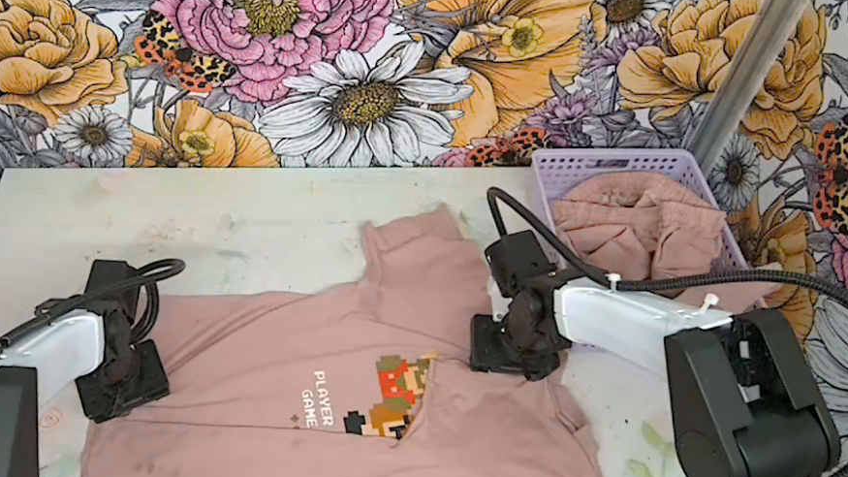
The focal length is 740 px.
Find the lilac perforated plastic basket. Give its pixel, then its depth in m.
(554, 168), 1.180 m
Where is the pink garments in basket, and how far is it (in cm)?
(631, 224), 107.4 cm
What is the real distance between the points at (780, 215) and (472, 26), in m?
0.519
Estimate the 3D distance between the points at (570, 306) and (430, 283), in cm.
36.4
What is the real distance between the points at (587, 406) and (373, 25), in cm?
60.2
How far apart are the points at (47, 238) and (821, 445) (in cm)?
100.6
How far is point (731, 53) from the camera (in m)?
1.103
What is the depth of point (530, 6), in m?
1.040
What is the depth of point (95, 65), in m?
1.115
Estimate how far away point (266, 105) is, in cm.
117.6
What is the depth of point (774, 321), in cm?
55.1
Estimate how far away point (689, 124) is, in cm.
121.6
